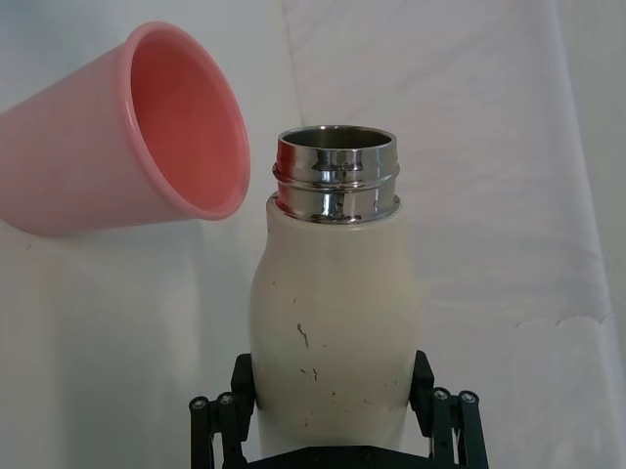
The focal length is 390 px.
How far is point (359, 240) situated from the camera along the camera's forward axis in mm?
115

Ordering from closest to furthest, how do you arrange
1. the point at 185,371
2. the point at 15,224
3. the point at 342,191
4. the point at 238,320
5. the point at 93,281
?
the point at 342,191 < the point at 15,224 < the point at 93,281 < the point at 185,371 < the point at 238,320

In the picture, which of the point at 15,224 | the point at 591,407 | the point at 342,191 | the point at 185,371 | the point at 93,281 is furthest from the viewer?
the point at 591,407

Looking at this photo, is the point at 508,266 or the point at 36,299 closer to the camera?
the point at 36,299

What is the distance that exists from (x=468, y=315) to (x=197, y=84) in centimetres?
38.6

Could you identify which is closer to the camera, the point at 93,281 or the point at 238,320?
the point at 93,281

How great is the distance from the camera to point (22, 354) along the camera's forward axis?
14.5cm

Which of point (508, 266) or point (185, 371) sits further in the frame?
point (508, 266)

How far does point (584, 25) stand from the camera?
15.86 inches

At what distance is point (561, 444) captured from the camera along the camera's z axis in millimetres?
402

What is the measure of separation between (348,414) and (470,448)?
1.66 inches

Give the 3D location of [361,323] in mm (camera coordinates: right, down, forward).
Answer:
(14, 26, 122)

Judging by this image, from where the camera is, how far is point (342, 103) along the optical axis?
482 mm

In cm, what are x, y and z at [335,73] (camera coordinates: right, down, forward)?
(2.5, -21.1, 48.3)

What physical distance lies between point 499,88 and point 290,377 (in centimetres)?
41.1

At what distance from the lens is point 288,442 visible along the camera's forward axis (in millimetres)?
146

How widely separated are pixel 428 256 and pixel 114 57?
39.6cm

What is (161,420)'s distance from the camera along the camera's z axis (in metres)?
0.202

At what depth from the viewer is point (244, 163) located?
0.536ft

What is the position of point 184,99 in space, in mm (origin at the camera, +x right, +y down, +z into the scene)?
(-54, -59, 159)

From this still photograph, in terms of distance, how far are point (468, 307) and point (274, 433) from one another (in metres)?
0.342

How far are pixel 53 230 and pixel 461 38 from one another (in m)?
0.443

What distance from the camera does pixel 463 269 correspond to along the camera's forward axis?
436 mm
